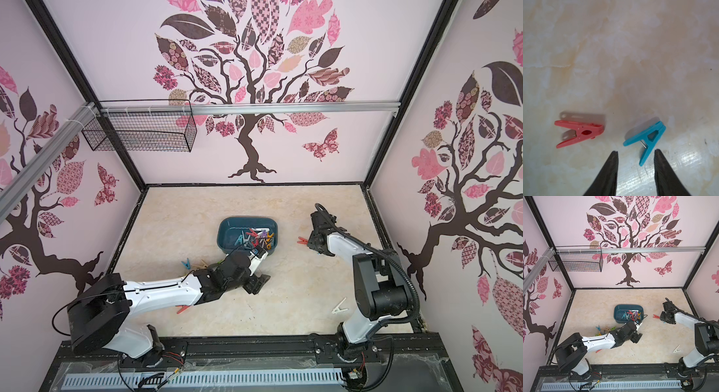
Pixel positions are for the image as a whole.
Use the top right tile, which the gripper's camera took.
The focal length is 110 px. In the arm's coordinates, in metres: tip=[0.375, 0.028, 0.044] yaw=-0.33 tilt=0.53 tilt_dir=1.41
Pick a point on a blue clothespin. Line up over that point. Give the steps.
Blue clothespin: at (646, 139)
Spot straight below the gripper: (640, 142)
Offset right in the image ≈ 0.007 m
Offset up in the image ≈ 0.007 m
Image right, in the arm's axes = (cos(yaw), sin(yaw)) = (cos(-0.33), sin(-0.33)) = (0.946, -0.324)
Image up, in the arm's axes = (-sin(yaw), cos(yaw)) = (0.324, 0.946)
Move = offset right × image right + offset up × image up = 0.007 × (0.946, -0.324) + 0.007 × (0.324, 0.946) = (0.009, 0.004) m
New position = tip + move = (0.375, 0.028) + (0.009, 0.004) = (0.384, 0.032) m
Distance to move = √(0.009² + 0.004²) = 0.010 m
Lined up already (within 0.02 m)? 0.010 < 0.02, so yes
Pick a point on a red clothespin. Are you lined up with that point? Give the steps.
Red clothespin: at (579, 132)
Spot straight below the gripper: (640, 142)
Offset right in the image ≈ -0.069 m
Offset up in the image ≈ 0.012 m
Image right, in the arm's axes = (cos(yaw), sin(yaw)) = (cos(-0.33), sin(-0.33)) = (0.946, -0.324)
Image up, in the arm's axes = (-sin(yaw), cos(yaw)) = (0.324, 0.946)
Move = offset right × image right + offset up × image up = -0.069 × (0.946, -0.324) + 0.012 × (0.324, 0.946) = (-0.061, 0.034) m
New position = tip + move = (0.375, 0.028) + (-0.061, 0.034) = (0.314, 0.062) m
Distance to move = √((-0.061)² + 0.034²) = 0.070 m
Lined up (within 0.02 m)? 0.070 ≥ 0.02, so no
